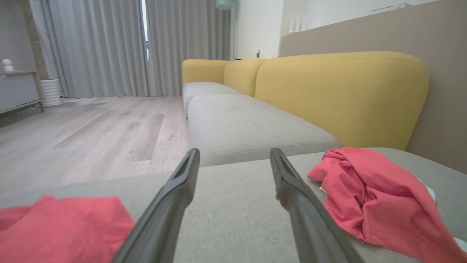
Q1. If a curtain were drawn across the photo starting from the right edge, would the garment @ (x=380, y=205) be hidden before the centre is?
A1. Yes.

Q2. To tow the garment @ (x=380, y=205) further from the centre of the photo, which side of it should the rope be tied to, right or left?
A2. Right.

